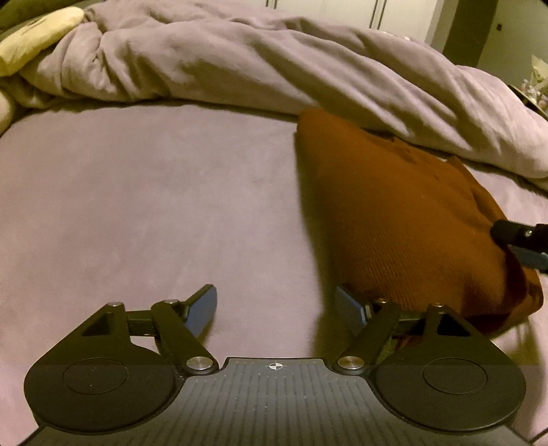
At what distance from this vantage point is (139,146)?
0.917ft

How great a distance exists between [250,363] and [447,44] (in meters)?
4.24

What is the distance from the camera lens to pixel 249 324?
6.59 inches

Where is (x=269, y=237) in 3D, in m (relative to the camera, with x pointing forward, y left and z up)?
(0.218, 0.006, -0.009)

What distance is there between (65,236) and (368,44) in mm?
495

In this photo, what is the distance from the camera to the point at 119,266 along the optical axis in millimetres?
179

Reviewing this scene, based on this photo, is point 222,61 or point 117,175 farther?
point 222,61

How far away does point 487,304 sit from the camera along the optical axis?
0.12 m

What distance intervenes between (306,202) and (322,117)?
4.77 inches

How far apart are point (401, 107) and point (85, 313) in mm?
444

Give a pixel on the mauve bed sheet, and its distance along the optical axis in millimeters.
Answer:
[136,205], 221 millimeters

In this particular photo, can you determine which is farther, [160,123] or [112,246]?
[160,123]

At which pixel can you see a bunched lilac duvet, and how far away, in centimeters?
(274, 69), 31.5 centimeters

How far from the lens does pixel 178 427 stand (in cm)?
3.8

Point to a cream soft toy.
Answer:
(34, 37)

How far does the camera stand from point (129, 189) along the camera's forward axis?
23.3 cm

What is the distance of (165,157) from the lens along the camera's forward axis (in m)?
0.27

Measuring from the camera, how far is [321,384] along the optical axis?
5.4 centimetres

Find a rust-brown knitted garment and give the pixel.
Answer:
(404, 219)

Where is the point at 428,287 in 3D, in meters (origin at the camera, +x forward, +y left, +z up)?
(0.125, -0.088, -0.034)

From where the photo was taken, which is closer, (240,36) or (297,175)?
(297,175)
